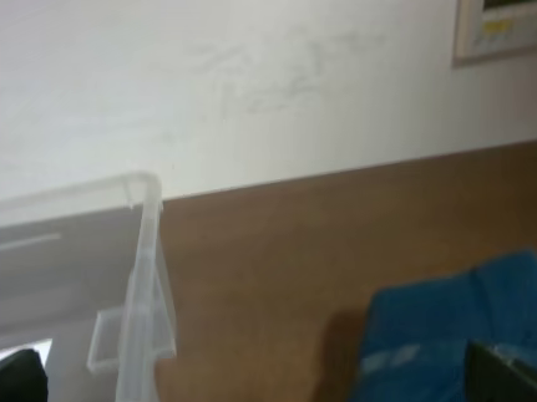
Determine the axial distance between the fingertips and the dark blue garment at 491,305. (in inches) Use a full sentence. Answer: The forward distance from the fingertips along the tool axis to the dark blue garment at 491,305 is 4.7 inches.
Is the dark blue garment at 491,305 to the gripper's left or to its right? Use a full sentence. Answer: Horizontally, the dark blue garment at 491,305 is offset from the gripper to the right.
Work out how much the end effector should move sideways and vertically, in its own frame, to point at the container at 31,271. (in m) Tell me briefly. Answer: Shift 0.182 meters to the left and 0.115 meters down.
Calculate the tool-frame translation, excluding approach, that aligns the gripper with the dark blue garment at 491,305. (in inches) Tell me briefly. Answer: It's 5.7 inches to the right and 2.6 inches down.
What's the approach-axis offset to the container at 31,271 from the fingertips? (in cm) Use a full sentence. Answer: For the fingertips to be even with the container at 31,271, the arm must advance 23.1 centimeters.
